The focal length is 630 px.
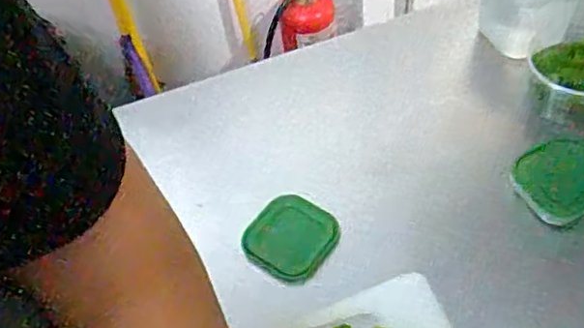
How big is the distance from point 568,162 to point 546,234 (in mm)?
80

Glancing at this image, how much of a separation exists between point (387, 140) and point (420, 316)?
1.128ft

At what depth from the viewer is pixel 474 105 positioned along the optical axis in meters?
0.823

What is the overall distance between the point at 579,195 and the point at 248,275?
34.3cm

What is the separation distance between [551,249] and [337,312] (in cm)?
22.0

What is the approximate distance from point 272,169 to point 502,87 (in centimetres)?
34.8

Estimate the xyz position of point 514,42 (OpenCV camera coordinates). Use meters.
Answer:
(0.283, -0.155, 0.783)

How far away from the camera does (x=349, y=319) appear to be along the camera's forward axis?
0.597 meters

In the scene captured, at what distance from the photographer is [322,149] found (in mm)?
924

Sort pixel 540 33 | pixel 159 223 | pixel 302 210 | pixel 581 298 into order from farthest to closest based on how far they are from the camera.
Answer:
pixel 540 33 → pixel 302 210 → pixel 581 298 → pixel 159 223

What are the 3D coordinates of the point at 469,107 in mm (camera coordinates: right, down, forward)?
(237, -75, 826)

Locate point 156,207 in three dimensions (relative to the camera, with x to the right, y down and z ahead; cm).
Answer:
(-7.6, 2.5, 35.8)

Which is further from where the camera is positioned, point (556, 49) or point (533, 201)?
point (556, 49)

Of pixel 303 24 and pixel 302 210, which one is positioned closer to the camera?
pixel 302 210

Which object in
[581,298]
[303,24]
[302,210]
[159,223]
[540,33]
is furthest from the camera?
[303,24]

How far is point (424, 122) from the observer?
860 millimetres

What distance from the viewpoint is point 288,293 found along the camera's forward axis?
2.048ft

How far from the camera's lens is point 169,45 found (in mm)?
1617

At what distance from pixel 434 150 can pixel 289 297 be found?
1.085ft

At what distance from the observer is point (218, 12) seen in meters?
1.497

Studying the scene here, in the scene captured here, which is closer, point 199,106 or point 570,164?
point 570,164

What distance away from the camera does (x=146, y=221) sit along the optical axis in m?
0.358

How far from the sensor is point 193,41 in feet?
5.182
